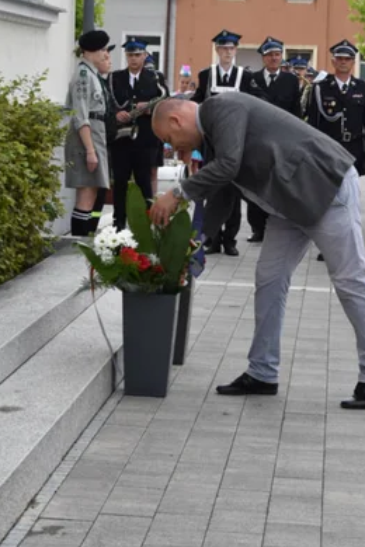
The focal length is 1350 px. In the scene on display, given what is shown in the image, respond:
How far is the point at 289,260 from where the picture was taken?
22.8ft

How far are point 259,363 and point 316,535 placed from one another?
220cm

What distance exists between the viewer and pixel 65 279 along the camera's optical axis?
843 centimetres

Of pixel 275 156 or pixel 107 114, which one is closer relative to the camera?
pixel 275 156

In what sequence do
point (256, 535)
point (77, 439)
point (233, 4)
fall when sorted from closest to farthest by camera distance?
point (256, 535)
point (77, 439)
point (233, 4)

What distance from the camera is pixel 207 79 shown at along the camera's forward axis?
12.8 metres

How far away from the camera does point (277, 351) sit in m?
7.07

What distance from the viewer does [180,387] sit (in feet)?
23.7

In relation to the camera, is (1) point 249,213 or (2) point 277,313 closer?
(2) point 277,313

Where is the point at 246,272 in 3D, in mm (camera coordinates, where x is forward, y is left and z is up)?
(12000, -569, 6)

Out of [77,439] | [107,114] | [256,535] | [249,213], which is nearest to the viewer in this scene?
[256,535]

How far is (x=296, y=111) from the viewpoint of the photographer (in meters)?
13.2

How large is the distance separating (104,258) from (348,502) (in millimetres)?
2051

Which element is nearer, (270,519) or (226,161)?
(270,519)

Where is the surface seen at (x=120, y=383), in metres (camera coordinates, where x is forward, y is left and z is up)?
(7.26, 0.33, -0.59)

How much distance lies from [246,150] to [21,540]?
2.45 m

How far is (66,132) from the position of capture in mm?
10015

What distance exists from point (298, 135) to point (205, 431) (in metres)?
1.49

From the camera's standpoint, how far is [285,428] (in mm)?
6443

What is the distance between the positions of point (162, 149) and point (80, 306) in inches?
191

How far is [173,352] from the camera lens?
297 inches

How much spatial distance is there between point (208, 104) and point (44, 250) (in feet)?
11.9

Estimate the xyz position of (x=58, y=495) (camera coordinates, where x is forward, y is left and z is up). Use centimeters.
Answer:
(529, 48, -86)
